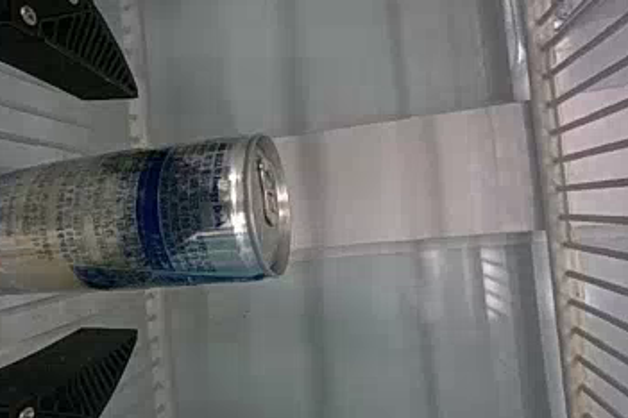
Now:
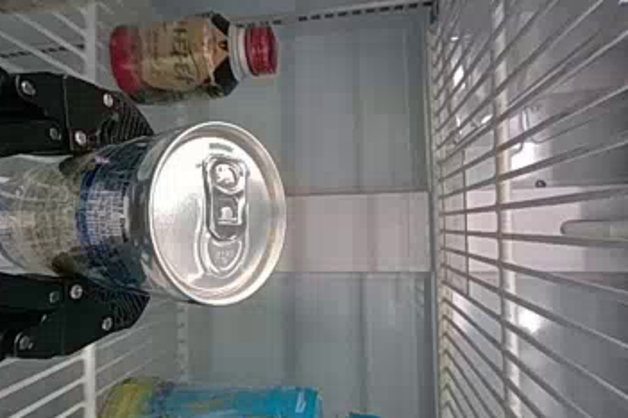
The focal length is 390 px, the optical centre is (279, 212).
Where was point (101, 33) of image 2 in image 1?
out of view
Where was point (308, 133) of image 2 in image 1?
[318, 39]
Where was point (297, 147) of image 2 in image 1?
[304, 62]
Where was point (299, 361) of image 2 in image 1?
[333, 382]
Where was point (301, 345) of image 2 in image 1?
[334, 358]
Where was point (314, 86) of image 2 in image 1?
out of view
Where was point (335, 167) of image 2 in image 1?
[363, 85]
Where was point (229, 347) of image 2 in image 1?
[230, 367]
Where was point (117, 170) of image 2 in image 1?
on the gripper
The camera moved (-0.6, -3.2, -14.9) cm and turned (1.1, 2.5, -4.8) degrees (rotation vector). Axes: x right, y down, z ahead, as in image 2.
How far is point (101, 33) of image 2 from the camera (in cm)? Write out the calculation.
Match in image 1: out of view, so can't triangulate
Depth by eye ≈ 30.2 cm
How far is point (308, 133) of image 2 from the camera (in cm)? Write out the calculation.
Match in image 1: (318, 39)
Lens distortion: small
With the camera's turn undone = (318, 39) rotated by (-1.1, -2.5, 4.8) degrees = (314, 52)
Parallax in y = 52 - 133 = -81 px
Pixels from centre = 52 - 212 = -160 px
Depth = (focal length * move down - pixels from centre * move ahead) / parallax = (390 * (-3.2) - (-160) * (-14.9)) / (-81) = (-1248 - 2384) / (-81) = -3632 / (-81) = 44.8 cm
